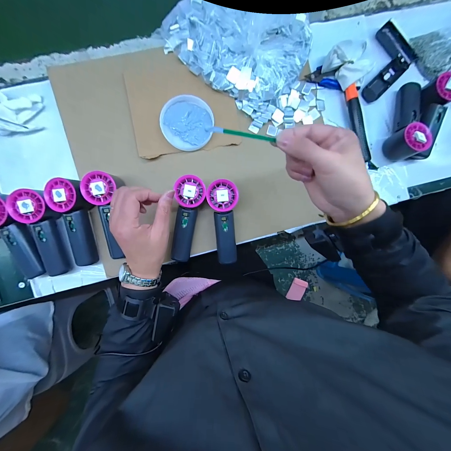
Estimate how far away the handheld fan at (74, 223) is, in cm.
35.7
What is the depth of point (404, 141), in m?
0.372
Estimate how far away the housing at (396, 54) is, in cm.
41.8
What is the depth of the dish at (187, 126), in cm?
38.1
